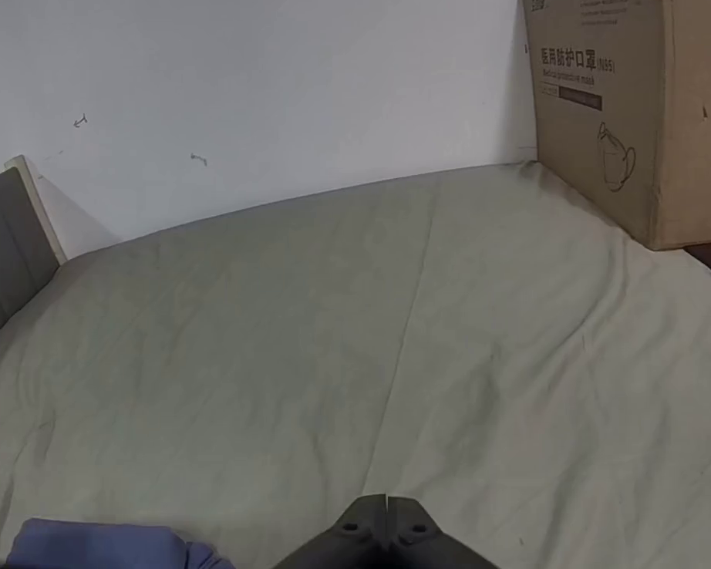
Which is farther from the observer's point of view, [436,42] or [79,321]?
[436,42]

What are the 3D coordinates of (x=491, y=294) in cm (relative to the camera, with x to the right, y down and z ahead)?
(18.4, 1.3, 57.4)

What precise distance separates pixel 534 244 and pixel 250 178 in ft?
2.663

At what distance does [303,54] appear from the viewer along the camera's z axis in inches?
40.61

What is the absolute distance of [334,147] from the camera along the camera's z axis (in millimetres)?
1152

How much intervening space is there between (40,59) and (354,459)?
1.395m

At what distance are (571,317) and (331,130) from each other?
0.846 m

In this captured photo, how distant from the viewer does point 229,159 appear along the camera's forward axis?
116.6cm

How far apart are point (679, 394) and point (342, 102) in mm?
1013

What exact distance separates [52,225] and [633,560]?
1626 mm

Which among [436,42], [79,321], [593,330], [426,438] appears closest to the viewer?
[426,438]

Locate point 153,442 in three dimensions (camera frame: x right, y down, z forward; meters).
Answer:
(-0.235, 0.176, 0.449)

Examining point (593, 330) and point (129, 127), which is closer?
point (593, 330)

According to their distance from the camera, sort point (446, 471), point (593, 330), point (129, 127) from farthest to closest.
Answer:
point (129, 127), point (593, 330), point (446, 471)

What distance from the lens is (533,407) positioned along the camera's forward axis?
1.272 ft

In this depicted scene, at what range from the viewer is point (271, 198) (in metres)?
1.226

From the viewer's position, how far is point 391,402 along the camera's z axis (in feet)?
1.435

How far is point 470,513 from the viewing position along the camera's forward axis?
12.09 inches

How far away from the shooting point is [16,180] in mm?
1081

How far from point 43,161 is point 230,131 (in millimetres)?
643

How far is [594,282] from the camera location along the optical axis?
551 millimetres

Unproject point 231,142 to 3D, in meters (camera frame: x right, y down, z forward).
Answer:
(-0.340, -0.391, 1.141)

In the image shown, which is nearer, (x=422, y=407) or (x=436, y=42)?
(x=422, y=407)
